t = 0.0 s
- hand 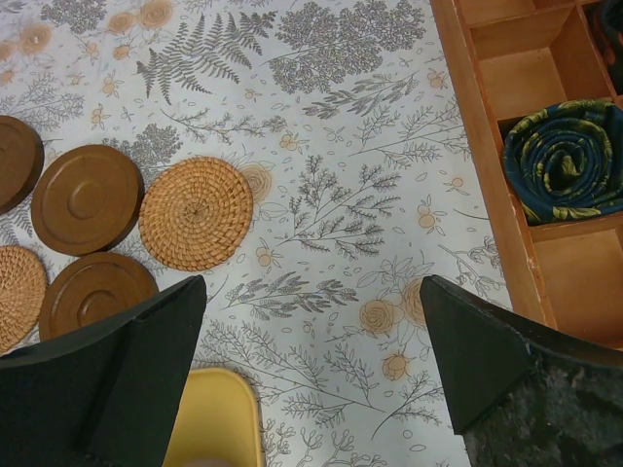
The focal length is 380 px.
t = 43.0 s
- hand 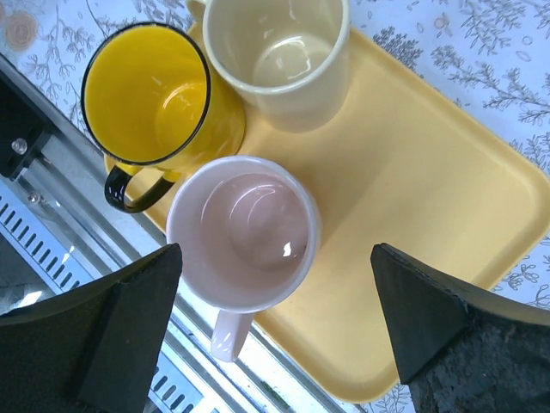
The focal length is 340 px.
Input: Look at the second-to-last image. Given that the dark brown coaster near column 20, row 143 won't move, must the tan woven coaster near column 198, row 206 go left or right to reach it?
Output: left
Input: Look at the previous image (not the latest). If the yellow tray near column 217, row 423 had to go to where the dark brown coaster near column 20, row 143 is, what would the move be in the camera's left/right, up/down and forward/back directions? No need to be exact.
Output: left: 9 in, up: 9 in, forward: 3 in
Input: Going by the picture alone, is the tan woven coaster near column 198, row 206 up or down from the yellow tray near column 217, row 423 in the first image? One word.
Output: up
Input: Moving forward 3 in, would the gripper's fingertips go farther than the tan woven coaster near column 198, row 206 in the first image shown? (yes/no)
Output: no
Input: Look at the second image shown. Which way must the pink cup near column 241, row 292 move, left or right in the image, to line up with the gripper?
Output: right
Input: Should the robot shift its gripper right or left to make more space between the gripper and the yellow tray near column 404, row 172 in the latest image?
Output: left
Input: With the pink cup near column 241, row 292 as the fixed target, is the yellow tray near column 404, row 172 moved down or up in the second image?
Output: down
